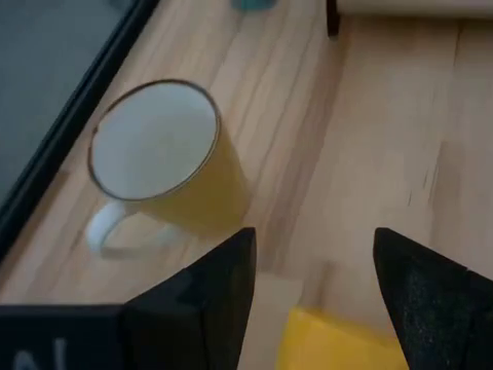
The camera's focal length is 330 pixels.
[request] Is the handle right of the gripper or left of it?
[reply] Looks like left.
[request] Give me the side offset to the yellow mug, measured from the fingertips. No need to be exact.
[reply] For the yellow mug: 92 millimetres left.
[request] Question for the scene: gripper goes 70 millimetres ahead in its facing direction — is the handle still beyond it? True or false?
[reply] True.
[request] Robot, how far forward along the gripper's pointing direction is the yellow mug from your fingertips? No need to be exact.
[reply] The yellow mug: 108 millimetres.
